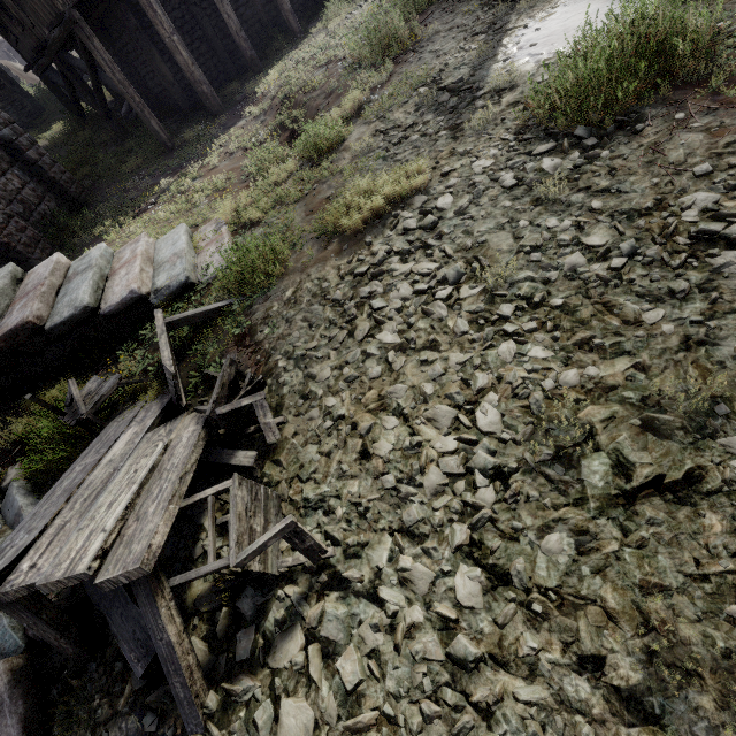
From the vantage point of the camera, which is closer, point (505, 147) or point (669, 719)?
point (669, 719)

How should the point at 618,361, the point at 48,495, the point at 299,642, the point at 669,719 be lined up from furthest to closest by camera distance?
the point at 48,495 > the point at 618,361 > the point at 299,642 > the point at 669,719

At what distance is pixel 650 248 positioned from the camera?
117 inches

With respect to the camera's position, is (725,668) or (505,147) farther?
(505,147)

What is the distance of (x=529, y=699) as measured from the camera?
1859 millimetres

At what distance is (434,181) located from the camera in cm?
493

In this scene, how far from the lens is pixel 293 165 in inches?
295

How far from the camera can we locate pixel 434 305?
3643 mm

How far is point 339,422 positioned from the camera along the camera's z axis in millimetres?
3367

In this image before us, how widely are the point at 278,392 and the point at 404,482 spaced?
5.82 feet

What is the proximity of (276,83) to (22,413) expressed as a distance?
1196 cm

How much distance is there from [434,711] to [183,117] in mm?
18789

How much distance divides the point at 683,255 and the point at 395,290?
2.42 m

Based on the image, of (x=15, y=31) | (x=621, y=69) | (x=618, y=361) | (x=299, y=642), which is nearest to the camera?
(x=299, y=642)

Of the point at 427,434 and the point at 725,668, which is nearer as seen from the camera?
the point at 725,668

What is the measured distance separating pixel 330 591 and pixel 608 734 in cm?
164

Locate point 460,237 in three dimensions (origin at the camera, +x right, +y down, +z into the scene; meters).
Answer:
(1.03, -1.45, 4.08)

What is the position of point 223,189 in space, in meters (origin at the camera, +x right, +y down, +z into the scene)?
(-3.89, -4.81, 9.91)

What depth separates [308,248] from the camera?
5332mm

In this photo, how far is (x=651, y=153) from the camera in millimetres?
3584

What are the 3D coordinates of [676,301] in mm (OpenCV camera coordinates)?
(2255, -483, 2688)

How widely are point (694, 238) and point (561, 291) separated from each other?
1006mm

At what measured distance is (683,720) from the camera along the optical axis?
1.65 m
